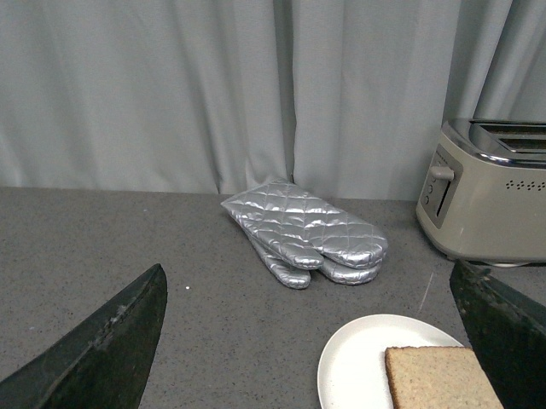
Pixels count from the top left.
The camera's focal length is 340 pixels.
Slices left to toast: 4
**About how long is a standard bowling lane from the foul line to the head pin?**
About 18 metres (60 feet)

**At what distance from the camera does the surface at (48, 312) appear? Roughly is fine.**
17 inches, roughly.

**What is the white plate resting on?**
A grey tabletop

**The bread at pixel (439, 382): more than 20 inches from the lens or not? (yes/no)**
No.

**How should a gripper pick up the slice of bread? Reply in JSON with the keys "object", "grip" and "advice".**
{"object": "slice of bread", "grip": "gentle", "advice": "Hold it lightly by opposite edges and lift slowly so it doesn't squash or tear."}

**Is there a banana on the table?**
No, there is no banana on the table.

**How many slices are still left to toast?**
4 slices

